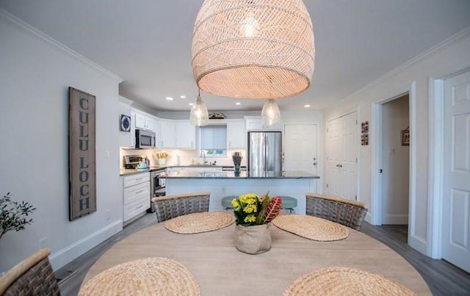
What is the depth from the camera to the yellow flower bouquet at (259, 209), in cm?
98.9
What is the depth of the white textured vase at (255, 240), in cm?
97.7
